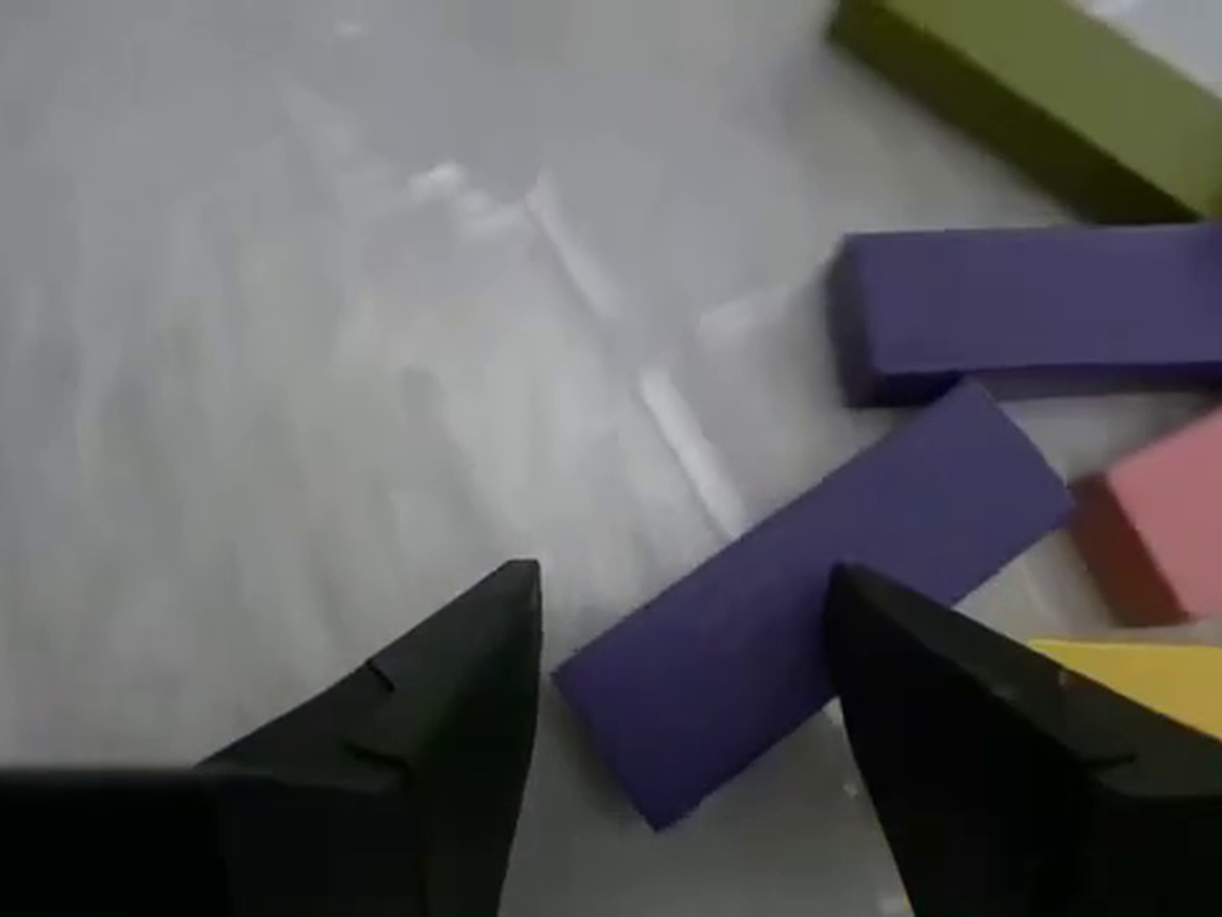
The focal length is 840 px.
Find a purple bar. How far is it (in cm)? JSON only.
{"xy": [813, 587], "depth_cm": 11.3}
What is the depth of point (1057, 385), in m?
0.133
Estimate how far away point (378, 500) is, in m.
0.128
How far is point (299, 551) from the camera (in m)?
0.126
